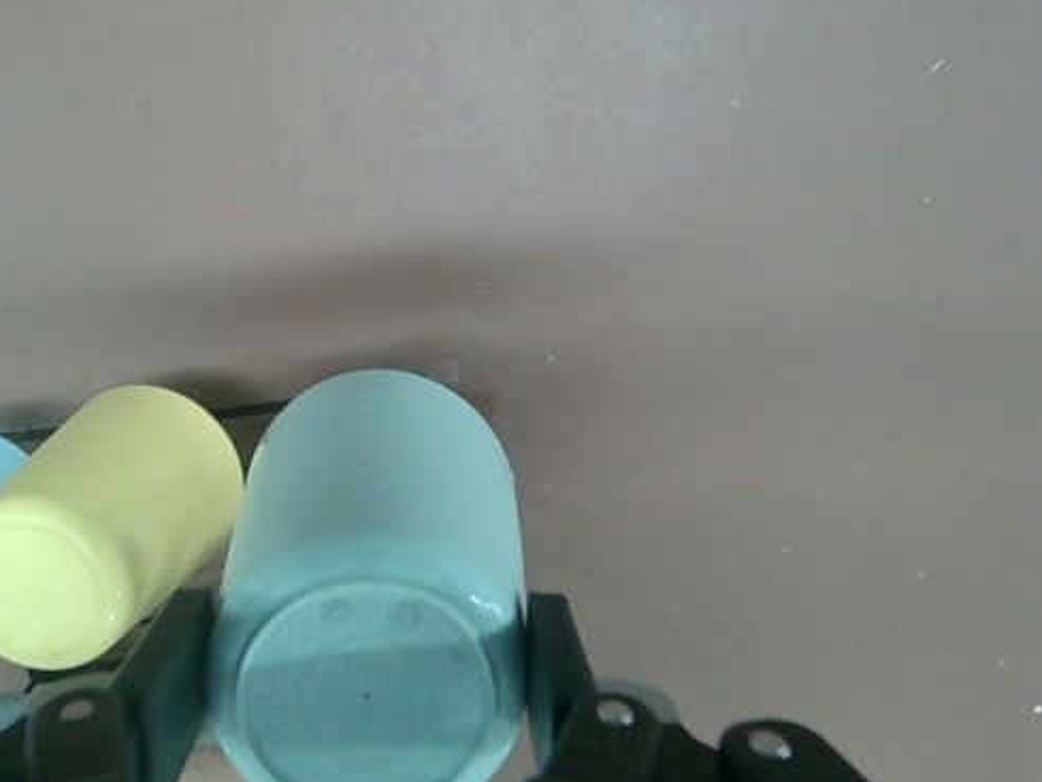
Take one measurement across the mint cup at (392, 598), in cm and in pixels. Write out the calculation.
Real size ≈ 5.3 cm
Edge pixels: (220, 595), (524, 602)
Size in the image = √((524 − 220)² + (602 − 595)²) = 304 px
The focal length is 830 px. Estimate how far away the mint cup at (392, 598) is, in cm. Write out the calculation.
Distance from the camera = focal length × real size ÷ size in the image = 830 × 5.3 ÷ 304 = 14.5 cm
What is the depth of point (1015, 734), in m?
0.419
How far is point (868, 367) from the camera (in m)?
0.380
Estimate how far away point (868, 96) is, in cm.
35.5
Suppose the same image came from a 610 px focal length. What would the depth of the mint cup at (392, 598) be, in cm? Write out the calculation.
Distance from the camera = focal length × real size ÷ size in the image = 610 × 5.3 ÷ 304 = 10.6 cm
